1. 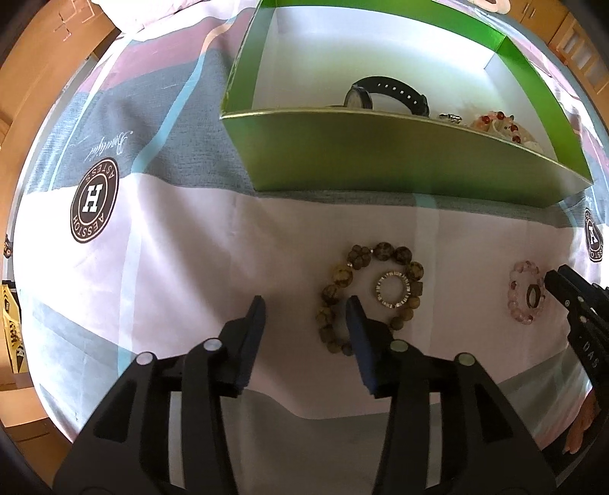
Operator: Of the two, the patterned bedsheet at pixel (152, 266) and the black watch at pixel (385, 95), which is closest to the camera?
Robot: It's the patterned bedsheet.
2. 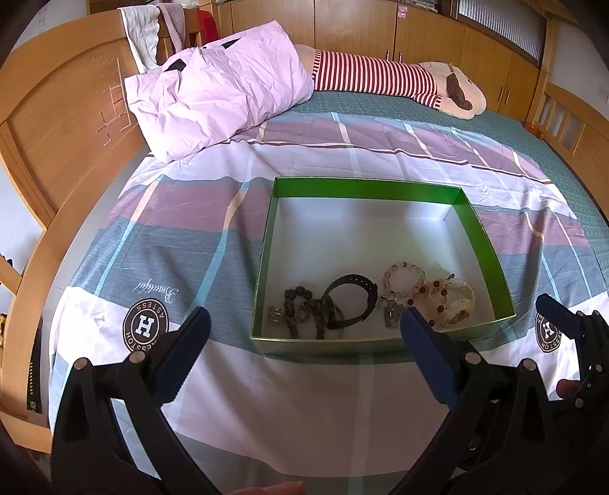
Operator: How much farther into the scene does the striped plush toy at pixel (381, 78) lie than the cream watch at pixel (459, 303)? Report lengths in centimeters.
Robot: 50.5 centimetres farther.
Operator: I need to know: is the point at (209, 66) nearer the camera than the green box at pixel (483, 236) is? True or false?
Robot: false
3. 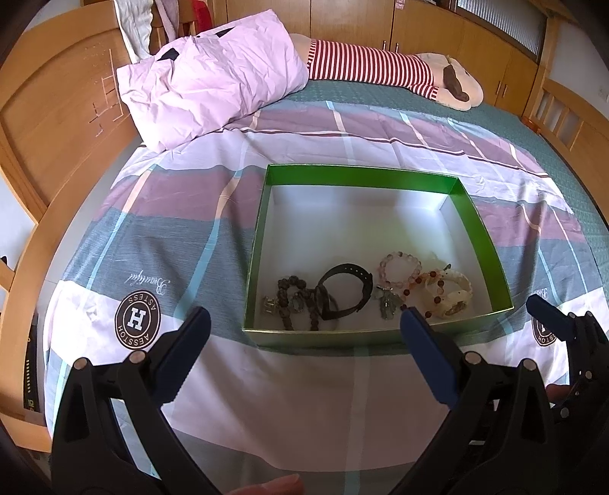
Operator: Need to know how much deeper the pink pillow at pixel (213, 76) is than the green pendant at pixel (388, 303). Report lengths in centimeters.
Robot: 16.3 centimetres.
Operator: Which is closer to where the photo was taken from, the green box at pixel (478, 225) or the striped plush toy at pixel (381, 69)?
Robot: The green box is in front.
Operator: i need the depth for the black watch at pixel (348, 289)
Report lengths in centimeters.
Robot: Estimated at 26.1 centimetres.
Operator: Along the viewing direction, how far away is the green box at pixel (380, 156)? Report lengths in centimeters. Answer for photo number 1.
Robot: Around 9.8 centimetres.
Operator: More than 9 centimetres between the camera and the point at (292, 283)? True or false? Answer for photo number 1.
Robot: true
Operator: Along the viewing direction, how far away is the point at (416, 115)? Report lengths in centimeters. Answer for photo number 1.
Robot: The camera is 7.0 centimetres from the point at (416, 115).
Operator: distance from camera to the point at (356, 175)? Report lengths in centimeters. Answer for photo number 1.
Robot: It's 11.8 centimetres away.
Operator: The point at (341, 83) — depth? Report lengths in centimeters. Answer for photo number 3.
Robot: 72.4 centimetres, roughly.
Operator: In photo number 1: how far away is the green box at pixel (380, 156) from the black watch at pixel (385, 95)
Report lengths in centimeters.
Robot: Best guess: 10.2 centimetres.
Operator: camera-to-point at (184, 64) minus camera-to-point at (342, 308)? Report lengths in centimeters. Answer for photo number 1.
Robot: The point at (184, 64) sits 4.9 centimetres further back.
